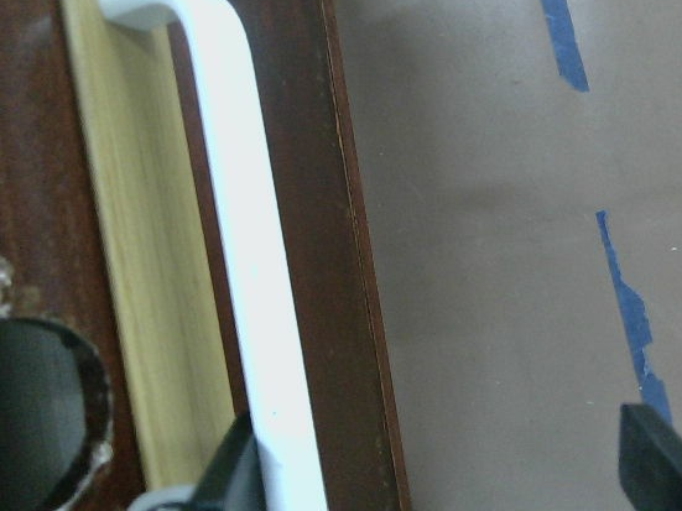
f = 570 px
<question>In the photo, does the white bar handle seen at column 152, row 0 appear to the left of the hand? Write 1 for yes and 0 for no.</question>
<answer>1</answer>
